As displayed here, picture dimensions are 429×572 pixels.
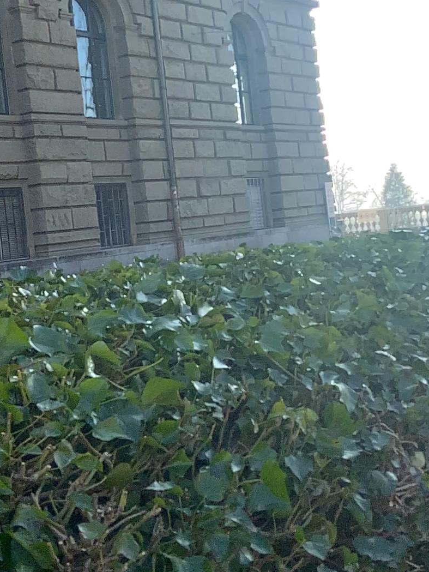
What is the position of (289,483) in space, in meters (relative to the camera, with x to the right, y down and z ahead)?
(0.12, 0.31, 1.38)

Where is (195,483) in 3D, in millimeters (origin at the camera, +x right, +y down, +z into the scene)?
(-24, 255, 1145)

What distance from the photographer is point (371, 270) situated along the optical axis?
2480mm

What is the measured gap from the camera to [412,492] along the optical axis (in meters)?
1.51

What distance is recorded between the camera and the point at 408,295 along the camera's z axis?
90.5 inches

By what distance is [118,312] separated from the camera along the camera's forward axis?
1.48 metres

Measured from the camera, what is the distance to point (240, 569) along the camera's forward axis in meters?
1.15

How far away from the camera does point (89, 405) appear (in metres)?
1.15

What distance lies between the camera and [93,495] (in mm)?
1074

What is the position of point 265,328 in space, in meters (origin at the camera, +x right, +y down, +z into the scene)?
(0.10, 0.08, 1.67)

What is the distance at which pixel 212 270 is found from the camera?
205 centimetres

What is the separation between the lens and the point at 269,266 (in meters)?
2.20
